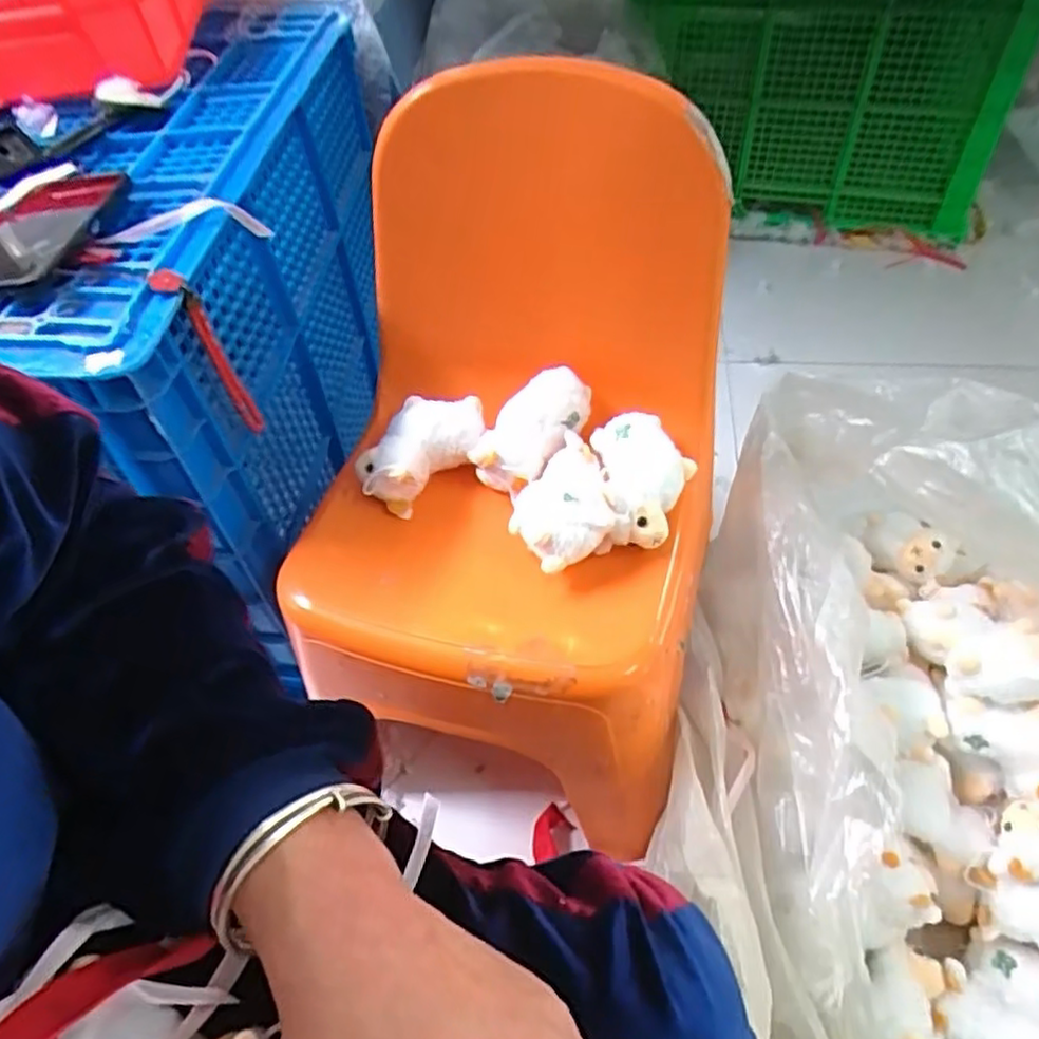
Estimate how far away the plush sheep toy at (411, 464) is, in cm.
66.9
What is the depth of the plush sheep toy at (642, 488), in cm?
62.3
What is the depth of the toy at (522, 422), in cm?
65.1
